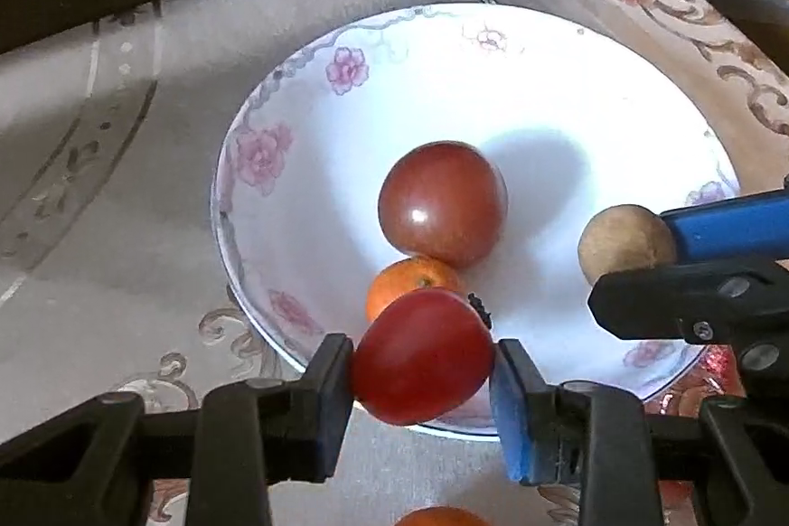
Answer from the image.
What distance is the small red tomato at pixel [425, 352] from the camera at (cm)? I'd say 14.6 centimeters.
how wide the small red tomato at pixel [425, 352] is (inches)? I'd estimate 1.3 inches.
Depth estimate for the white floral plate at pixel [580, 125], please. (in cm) I'd estimate 27.1 centimeters.
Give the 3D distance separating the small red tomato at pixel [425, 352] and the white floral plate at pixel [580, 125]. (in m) It's about 0.155 meters.
